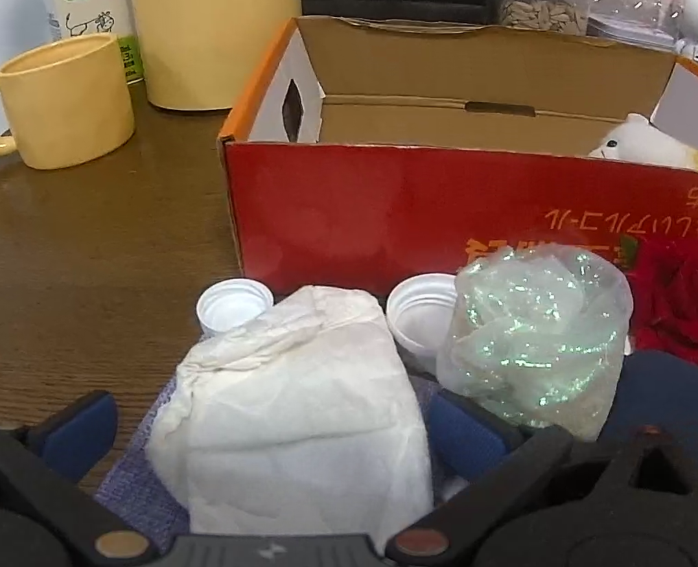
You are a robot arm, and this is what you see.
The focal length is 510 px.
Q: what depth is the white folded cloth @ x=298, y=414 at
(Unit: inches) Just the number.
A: 5.5
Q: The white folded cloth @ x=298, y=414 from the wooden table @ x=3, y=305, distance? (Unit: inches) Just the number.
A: 6.5
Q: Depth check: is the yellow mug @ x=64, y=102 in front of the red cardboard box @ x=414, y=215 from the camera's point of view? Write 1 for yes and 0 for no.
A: 0
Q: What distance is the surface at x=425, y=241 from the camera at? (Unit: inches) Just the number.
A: 7.6
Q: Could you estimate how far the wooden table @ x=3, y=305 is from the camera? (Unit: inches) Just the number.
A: 8.1
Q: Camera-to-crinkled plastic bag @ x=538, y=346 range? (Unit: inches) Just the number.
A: 4.8
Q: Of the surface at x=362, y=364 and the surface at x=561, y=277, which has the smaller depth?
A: surface at x=561, y=277
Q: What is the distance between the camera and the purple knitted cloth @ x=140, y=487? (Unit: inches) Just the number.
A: 5.0
